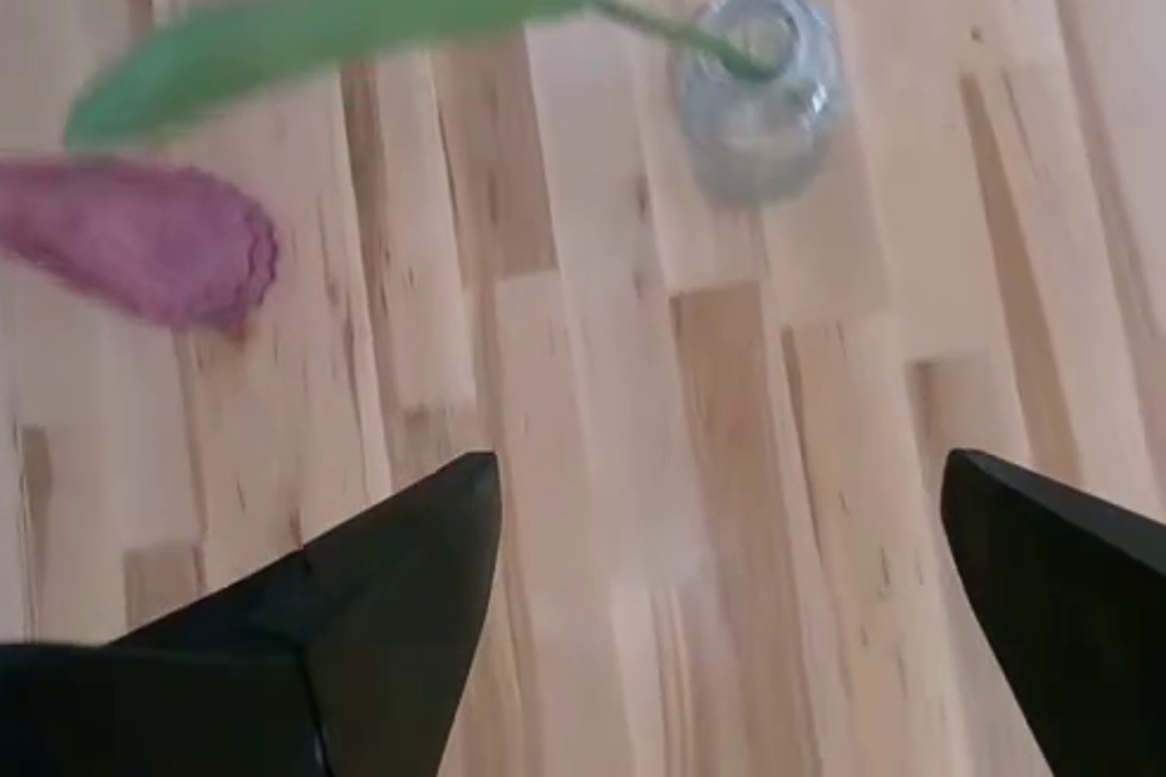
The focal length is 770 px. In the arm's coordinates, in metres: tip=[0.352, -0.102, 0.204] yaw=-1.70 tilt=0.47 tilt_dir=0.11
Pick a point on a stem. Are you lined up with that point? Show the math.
Stem: pixel (747, 67)
Spot straight below the gripper: (748, 446)
Gap right in the picture ≈ 0.002 m
Gap up in the picture ≈ 0.116 m
Picture right, in the arm's axes = (cos(yaw), sin(yaw)) = (cos(-1.70), sin(-1.70)) = (-0.129, -0.992)
Picture up, in the arm's axes = (-sin(yaw), cos(yaw)) = (0.992, -0.129)
Move = gap right × picture right + gap up × picture up = 0.002 × (-0.129, -0.992) + 0.116 × (0.992, -0.129) = (0.115, -0.017) m
Goal = tip + move = (0.352, -0.102) + (0.115, -0.017) = (0.467, -0.119) m
Distance to move = √(0.115² + (-0.017)²) = 0.116 m
Lined up (within 0.02 m)? 0.116 ≥ 0.02, so no
